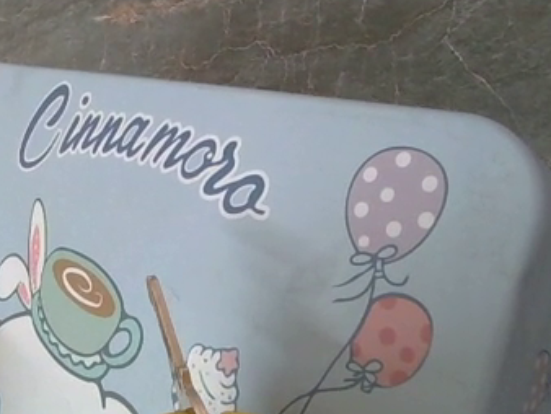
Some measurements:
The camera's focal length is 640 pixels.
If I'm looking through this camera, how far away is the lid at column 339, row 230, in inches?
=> approximately 3.8 in
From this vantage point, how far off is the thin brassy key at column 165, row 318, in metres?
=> approximately 0.115 m
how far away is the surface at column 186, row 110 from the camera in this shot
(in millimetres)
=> approximately 125 mm
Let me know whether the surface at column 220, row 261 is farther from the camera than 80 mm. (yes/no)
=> yes
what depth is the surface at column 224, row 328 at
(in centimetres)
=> approximately 10.6 cm
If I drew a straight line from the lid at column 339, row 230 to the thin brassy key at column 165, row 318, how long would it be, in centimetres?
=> approximately 3.8 cm
